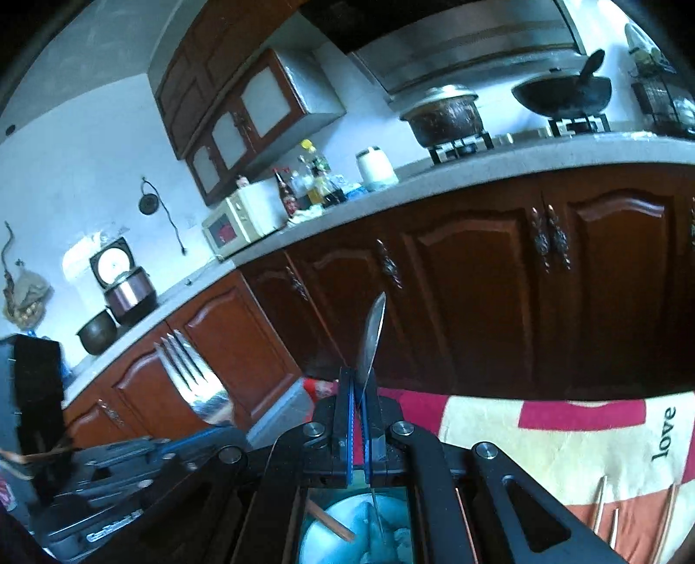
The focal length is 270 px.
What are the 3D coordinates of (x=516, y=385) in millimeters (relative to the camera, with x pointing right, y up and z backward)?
(515, -238, -693)

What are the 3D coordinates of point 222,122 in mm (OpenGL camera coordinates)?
(-679, 992, -1050)

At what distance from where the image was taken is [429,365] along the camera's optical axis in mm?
859

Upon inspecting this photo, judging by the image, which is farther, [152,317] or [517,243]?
[152,317]

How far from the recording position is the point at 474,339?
0.698 metres

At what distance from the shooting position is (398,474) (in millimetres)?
66

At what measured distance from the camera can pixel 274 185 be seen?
1.320 m

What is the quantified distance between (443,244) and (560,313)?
1.130 feet

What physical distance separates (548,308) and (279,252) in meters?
0.871

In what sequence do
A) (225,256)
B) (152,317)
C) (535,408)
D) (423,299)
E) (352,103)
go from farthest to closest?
(225,256), (352,103), (152,317), (423,299), (535,408)

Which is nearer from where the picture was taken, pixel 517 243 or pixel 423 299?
pixel 517 243

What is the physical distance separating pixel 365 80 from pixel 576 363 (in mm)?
1330

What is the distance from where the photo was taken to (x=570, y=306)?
47.6 cm

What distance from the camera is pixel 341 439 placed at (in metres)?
0.078

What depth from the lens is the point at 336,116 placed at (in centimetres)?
101.0

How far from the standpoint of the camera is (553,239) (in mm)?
430

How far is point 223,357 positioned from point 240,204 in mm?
756

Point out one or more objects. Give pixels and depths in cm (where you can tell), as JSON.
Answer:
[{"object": "chopstick", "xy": [329, 524]}, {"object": "spoon", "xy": [372, 334], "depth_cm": 11.0}]
